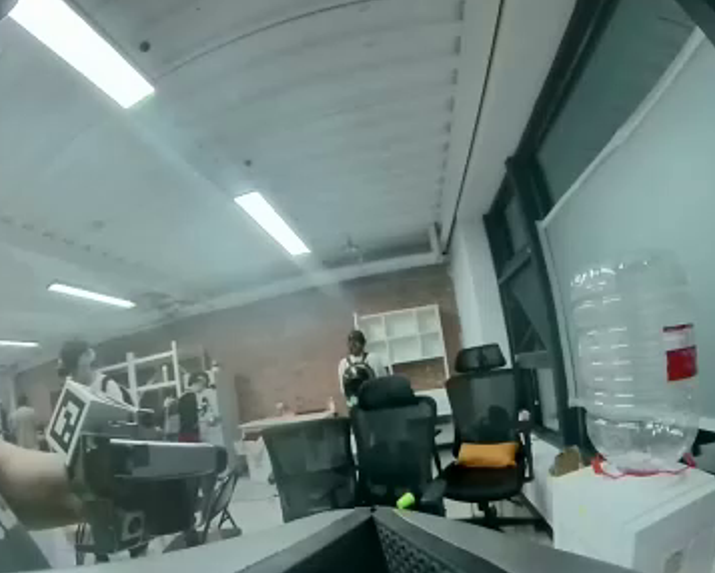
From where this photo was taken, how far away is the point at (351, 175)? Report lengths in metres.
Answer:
2.65
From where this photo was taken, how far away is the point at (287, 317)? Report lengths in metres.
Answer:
4.12
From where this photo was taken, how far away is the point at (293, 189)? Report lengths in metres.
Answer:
2.73
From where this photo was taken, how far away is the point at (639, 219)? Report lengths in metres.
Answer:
0.98
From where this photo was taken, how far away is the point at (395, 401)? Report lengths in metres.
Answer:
1.51
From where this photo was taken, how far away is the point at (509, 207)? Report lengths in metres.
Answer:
2.70
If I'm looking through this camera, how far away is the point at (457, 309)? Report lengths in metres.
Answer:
3.79
